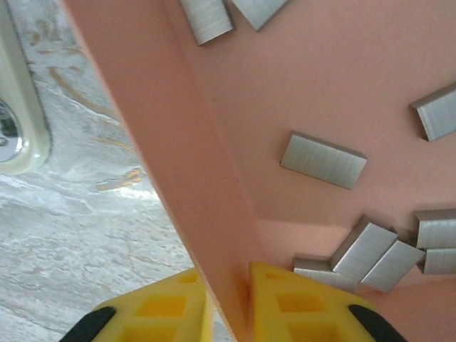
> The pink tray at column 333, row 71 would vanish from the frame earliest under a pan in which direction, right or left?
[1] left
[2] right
1
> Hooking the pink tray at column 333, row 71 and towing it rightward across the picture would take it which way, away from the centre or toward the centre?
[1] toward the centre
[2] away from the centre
2
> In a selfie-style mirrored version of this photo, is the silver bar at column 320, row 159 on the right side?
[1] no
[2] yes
1
